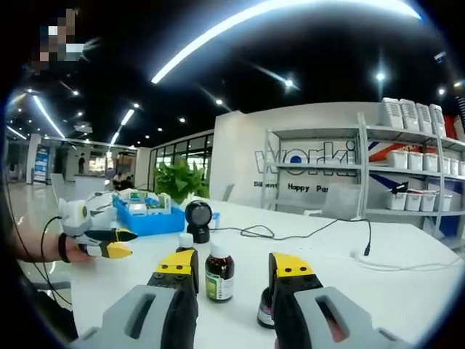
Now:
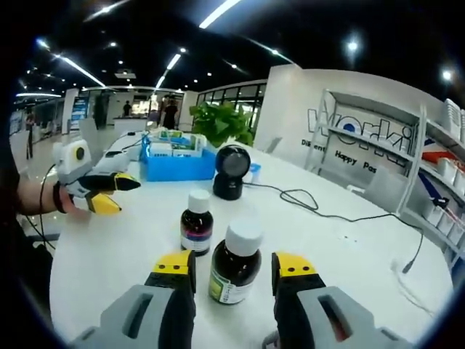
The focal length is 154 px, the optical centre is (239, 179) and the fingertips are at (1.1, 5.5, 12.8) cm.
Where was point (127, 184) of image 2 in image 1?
[127, 236]
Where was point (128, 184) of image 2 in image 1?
[127, 236]
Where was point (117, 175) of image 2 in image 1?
[117, 230]
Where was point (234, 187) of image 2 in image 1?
[203, 233]
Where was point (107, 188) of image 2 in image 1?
[111, 240]
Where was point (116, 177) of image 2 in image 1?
[117, 231]
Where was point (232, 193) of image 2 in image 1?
[203, 237]
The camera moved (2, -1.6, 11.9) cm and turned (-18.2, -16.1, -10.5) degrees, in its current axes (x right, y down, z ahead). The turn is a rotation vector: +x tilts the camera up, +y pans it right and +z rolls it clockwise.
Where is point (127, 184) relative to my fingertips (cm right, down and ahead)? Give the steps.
Same point in image 1: (127, 236)
Lens distortion: too large to triangulate
Depth by eye ≈ 21.4 cm
Right of the camera ≈ -19.2 cm
Down from the camera ≈ 0.8 cm
From the fingertips = (right, down, depth) - fingertips = (-19.2, 0.8, 21.4) - (1.1, 5.5, 12.8) = (-20.3, -4.7, 8.6) cm
Would closing now pinch that exact spot? no
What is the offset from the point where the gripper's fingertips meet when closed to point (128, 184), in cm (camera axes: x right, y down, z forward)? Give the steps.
Same point in image 1: (127, 236)
Lens distortion: too large to triangulate
Depth by eye ≈ 21.4 cm
Right of the camera ≈ -19.0 cm
Down from the camera ≈ 0.8 cm
From the fingertips = (right, down, depth) - fingertips = (-19.0, 0.8, 21.4) - (1.1, 5.5, 12.8) = (-20.1, -4.7, 8.6) cm
Would closing now pinch that exact spot? no
